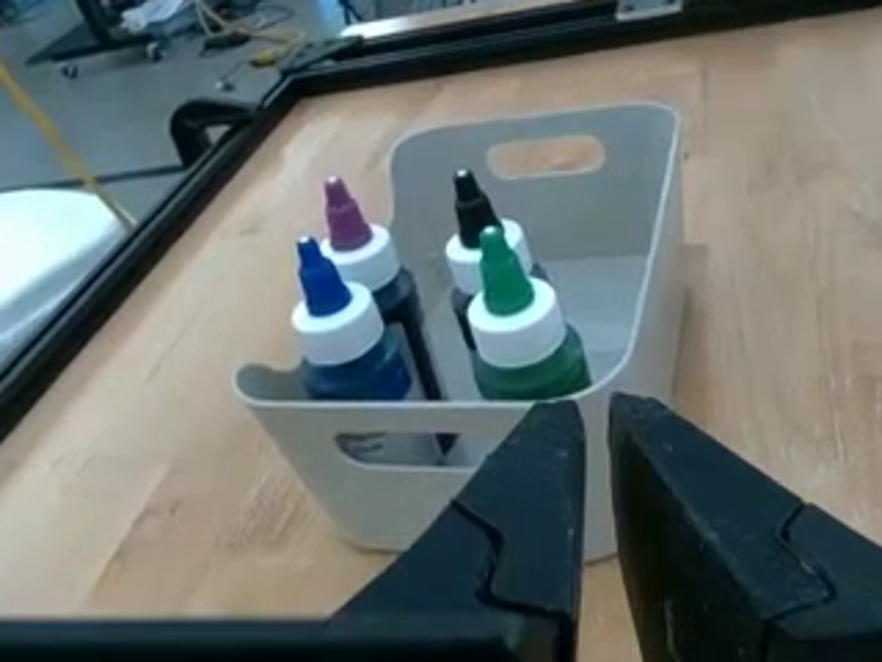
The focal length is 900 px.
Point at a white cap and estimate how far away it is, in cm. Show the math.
Location: (516, 337)
Edge pixels: (476, 337), (561, 313)
Size in pixels = √((561 - 476)² + (337 - 313)²) = 88 px
Real size ≈ 2.6 cm
Depth = focal length · real size / size in pixels = 900 · 2.6 / 88 = 26.6 cm
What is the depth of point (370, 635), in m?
0.036
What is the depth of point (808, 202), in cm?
46.6
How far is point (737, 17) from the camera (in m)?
0.692
